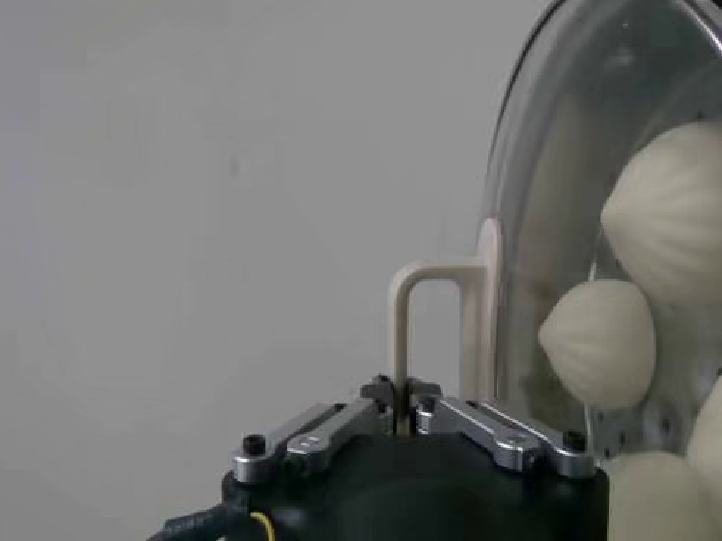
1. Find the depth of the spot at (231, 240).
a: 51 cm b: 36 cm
a: 51 cm
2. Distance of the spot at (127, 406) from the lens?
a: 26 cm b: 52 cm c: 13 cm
b: 52 cm
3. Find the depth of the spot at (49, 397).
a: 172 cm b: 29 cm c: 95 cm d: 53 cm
d: 53 cm
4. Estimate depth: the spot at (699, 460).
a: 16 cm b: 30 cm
a: 16 cm
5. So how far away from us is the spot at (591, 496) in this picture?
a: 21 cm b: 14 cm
b: 14 cm
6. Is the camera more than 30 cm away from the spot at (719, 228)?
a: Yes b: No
b: No
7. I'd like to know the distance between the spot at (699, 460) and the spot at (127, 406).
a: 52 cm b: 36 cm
a: 52 cm
